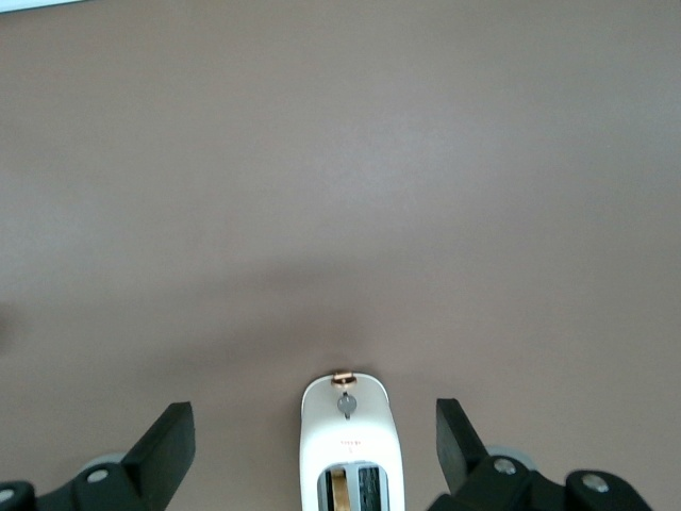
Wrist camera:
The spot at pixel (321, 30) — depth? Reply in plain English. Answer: In this image, the depth of the spot at pixel (321, 30) is roughly 59.4 cm.
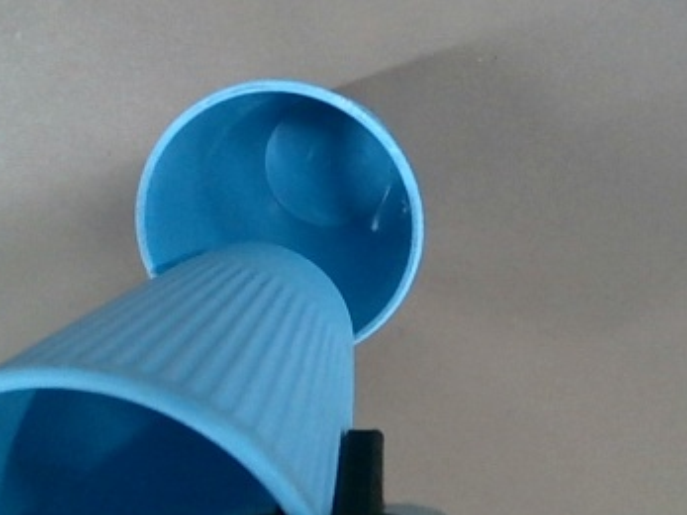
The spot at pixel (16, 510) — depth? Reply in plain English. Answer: In this image, the depth of the spot at pixel (16, 510) is roughly 16.5 cm.
